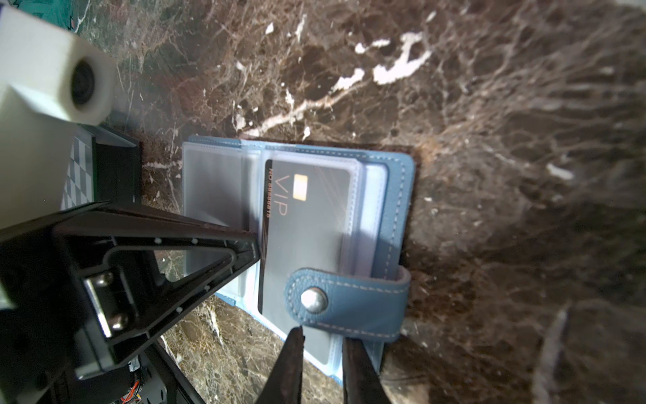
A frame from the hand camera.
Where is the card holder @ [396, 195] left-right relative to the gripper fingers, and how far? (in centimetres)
right: 3

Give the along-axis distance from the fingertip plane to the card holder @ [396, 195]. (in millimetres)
17

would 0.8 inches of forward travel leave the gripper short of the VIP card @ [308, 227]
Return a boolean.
True

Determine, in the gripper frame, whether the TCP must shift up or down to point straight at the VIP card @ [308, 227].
up

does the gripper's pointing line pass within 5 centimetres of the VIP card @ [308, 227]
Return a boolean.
True

